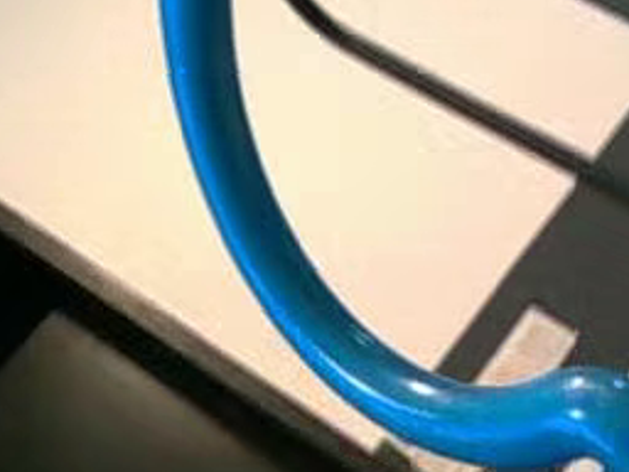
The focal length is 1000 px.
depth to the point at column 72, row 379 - 1475mm
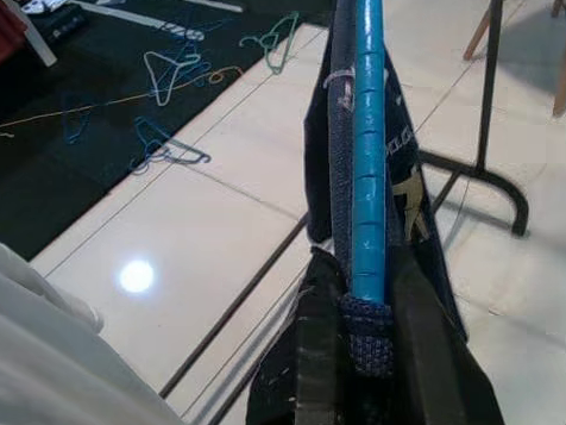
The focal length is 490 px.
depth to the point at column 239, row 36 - 1580mm
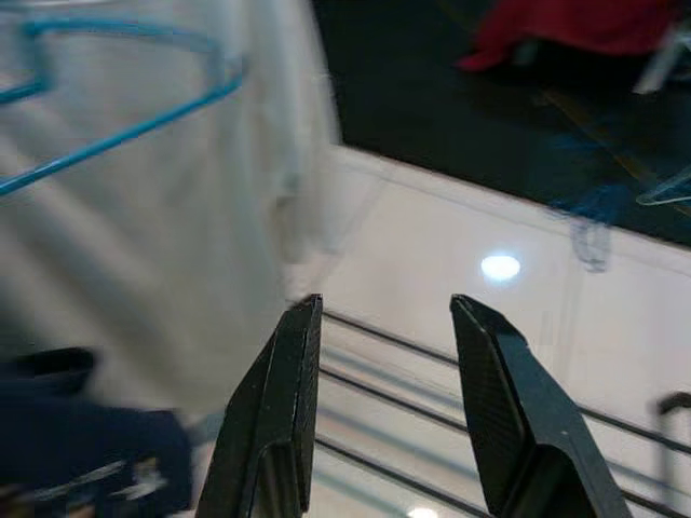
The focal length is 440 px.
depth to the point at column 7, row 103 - 236mm
